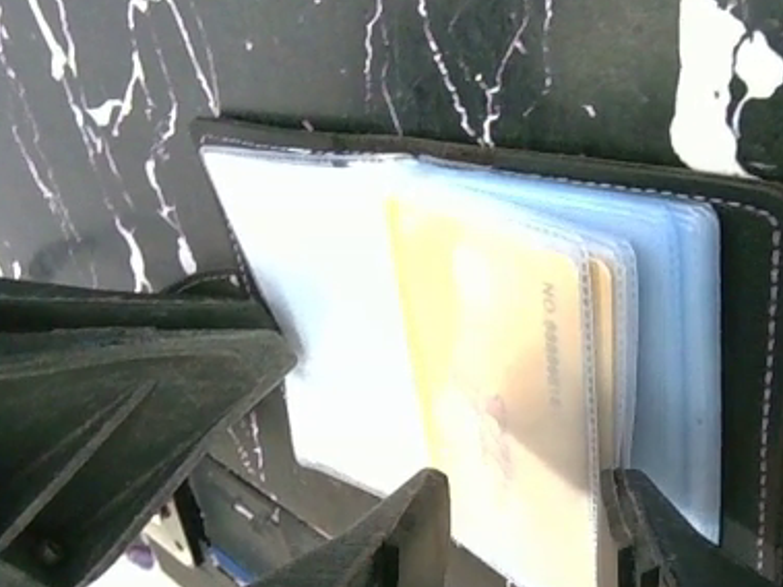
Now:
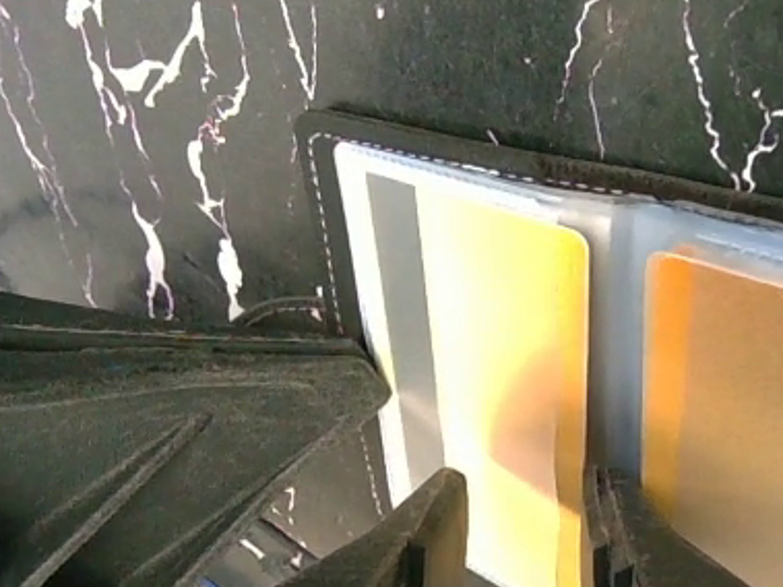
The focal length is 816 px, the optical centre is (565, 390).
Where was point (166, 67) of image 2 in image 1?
[122, 103]
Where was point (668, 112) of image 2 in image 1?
[432, 98]
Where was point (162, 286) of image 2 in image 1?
[145, 284]
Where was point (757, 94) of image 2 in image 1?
[479, 77]
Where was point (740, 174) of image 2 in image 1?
[483, 138]
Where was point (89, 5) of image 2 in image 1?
[66, 61]
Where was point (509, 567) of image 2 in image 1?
hidden
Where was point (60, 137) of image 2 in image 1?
[60, 169]
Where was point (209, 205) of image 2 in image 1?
[166, 211]
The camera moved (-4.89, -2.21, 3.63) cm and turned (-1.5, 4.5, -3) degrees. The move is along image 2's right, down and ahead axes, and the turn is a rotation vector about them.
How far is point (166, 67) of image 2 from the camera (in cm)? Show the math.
Match in image 1: (122, 103)
Lens distortion: small
Corrected for the turn = (122, 103) rotated by (1.5, -4.5, 3) degrees = (47, 39)
Parallax in x = 47 - 166 = -119 px
Pixels from centre = 47 - 565 = -518 px
Depth = (focal length · move right - pixels from centre · move ahead) / parallax = (816 · (-4.89) - (-518) · 3.63) / (-119) = (-3990.24 - (-1880.34)) / (-119) = -2109.9 / (-119) = 17.7 cm
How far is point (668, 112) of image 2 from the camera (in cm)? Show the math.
Match in image 1: (432, 98)
Lens distortion: small
Corrected for the turn = (432, 98) rotated by (1.5, -4.5, 3) degrees = (380, 60)
Parallax in x = 380 - 668 = -288 px
Pixels from centre = 380 - 565 = -185 px
Depth = (focal length · move right - pixels from centre · move ahead) / parallax = (816 · (-4.89) - (-185) · 3.63) / (-288) = (-3990.24 - (-671.55)) / (-288) = -3318.69 / (-288) = 11.5 cm
